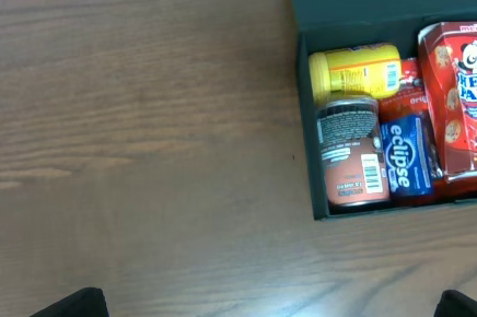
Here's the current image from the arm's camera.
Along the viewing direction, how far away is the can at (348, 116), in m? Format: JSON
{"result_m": 0.337}
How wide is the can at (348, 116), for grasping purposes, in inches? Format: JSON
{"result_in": 2.3}
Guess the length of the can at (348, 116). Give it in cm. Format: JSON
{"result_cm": 10.2}
